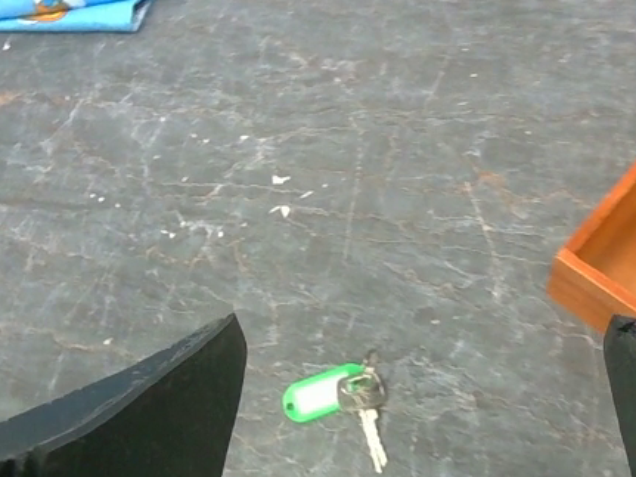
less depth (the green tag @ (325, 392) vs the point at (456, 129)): The green tag @ (325, 392)
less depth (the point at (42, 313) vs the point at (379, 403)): The point at (379, 403)
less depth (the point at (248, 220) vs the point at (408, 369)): The point at (408, 369)
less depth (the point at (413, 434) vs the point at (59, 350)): The point at (413, 434)
